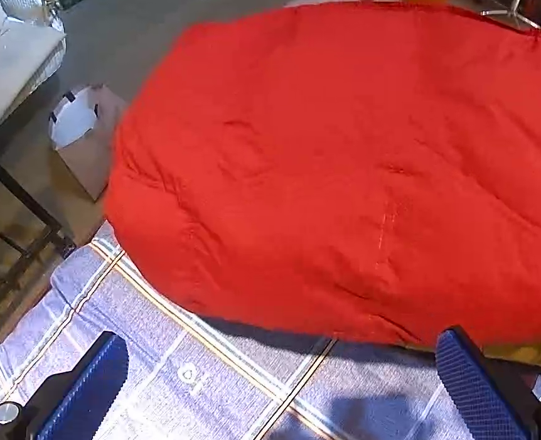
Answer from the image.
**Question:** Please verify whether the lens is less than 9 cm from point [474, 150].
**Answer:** No.

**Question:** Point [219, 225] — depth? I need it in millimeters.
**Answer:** Approx. 247 mm.

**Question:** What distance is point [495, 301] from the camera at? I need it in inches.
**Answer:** Approx. 7.4 in.

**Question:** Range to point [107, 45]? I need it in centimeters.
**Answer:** Approx. 151.1 cm.

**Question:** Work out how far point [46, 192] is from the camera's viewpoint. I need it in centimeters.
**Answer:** Approx. 116.3 cm.

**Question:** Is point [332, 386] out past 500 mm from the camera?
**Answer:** No.

